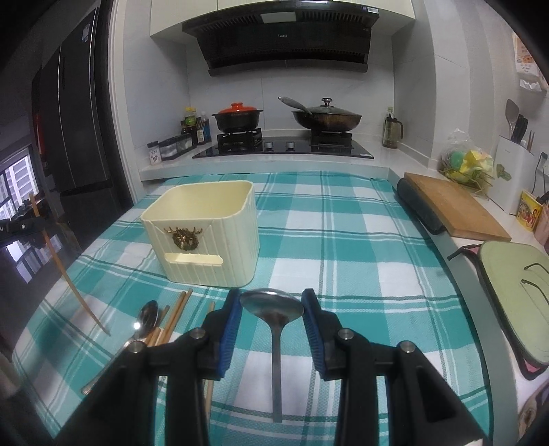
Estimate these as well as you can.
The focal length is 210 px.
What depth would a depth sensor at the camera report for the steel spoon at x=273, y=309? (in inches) It's about 4.5 inches away.
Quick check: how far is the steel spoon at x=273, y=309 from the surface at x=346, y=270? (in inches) approx 9.6 inches
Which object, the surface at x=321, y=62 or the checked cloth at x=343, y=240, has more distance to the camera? I'd go with the surface at x=321, y=62.
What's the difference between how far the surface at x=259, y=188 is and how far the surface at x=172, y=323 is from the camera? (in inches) The gap is 14.3 inches.
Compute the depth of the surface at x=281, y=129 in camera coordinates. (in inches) Roughly 44.4 inches.
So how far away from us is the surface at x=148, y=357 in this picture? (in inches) The camera is 2.4 inches from the surface at x=148, y=357.
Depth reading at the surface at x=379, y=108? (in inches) I'd say 36.4 inches.
